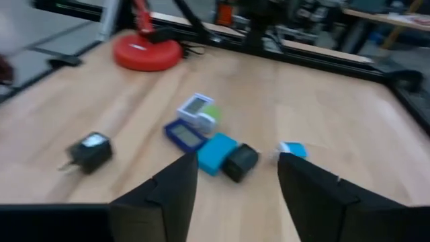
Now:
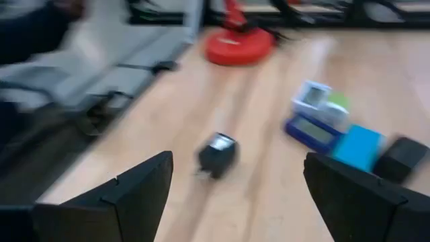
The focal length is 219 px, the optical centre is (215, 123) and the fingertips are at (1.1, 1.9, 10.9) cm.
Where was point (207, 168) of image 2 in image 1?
[76, 164]
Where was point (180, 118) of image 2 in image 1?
[68, 114]
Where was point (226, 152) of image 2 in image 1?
[97, 149]
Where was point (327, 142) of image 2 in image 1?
[194, 146]
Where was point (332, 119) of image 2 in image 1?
[203, 126]
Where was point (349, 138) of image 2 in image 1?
[211, 143]
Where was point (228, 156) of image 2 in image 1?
[99, 153]
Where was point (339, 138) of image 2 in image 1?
[205, 143]
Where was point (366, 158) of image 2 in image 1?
[218, 160]
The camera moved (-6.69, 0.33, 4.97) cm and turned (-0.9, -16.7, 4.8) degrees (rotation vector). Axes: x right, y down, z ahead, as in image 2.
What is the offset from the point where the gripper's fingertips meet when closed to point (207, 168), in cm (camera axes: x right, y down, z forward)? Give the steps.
Same point in image 1: (76, 164)
Lens distortion: small
Without the rotation = (76, 164) rotated by (0.9, 16.7, -4.8) degrees = (157, 163)
Parallax in x = 157 − 207 = -50 px
Pixels from centre = 157 − 215 = -58 px
Depth = (focal length × move right − pixels from centre × move ahead) / parallax = (219 × (-6.69) − (-58) × 4.97) / (-50) = (-1465.11 − (-288.26)) / (-50) = -1176.85 / (-50) = 23.5 cm
Right of the camera = (x − centre x) × depth / focal length = (207 − 215) × 23.5 / 219 = -0.9 cm
Down from the camera = (y − centre y) × depth / focal length = (168 − 123) × 23.5 / 219 = 4.8 cm
Offset = (right, down, depth) − fingertips = (-0.9, 4.8, 23.5) − (1.1, 1.9, 10.9) = (-2.0, 2.9, 12.6) cm
If I closed now, would that point be between the fingertips? no
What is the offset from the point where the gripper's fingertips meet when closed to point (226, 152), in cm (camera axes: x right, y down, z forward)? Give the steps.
Same point in image 1: (97, 149)
Lens distortion: small
Without the rotation = (97, 149) rotated by (0.9, 16.7, -4.8) degrees = (172, 149)
Parallax in x = 172 − 226 = -54 px
Pixels from centre = 172 − 215 = -43 px
Depth = (focal length × move right − pixels from centre × move ahead) / parallax = (219 × (-6.69) − (-43) × 4.97) / (-54) = (-1465.11 − (-213.71)) / (-54) = -1251.4 / (-54) = 23.2 cm
Right of the camera = (x − centre x) × depth / focal length = (226 − 215) × 23.2 / 219 = 1.2 cm
Down from the camera = (y − centre y) × depth / focal length = (152 − 123) × 23.2 / 219 = 3.1 cm
Offset = (right, down, depth) − fingertips = (1.2, 3.1, 23.2) − (1.1, 1.9, 10.9) = (0.1, 1.2, 12.3) cm
If I closed now, would that point be between the fingertips? no
